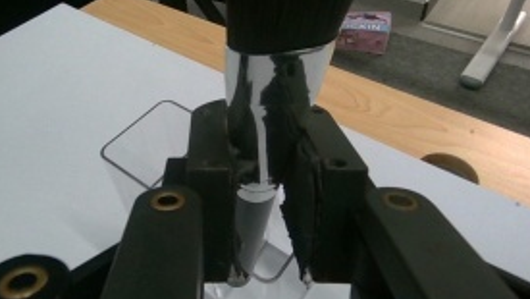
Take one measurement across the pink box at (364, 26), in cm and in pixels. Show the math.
Physical size ~ 13.7 cm
Endpoints: (364, 12), (364, 51)
Size in pixels = 51 - 12 = 39 px
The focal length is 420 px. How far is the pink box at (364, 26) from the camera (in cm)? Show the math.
Distance from the camera = focal length * physical size / size in pixels = 420 * 13.7 / 39 = 147.5 cm
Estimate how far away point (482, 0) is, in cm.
164.5
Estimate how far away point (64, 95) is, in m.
0.461
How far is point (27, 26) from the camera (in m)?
0.580
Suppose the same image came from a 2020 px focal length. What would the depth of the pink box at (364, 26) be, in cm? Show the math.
Distance from the camera = focal length * physical size / size in pixels = 2020 * 13.7 / 39 = 709.6 cm
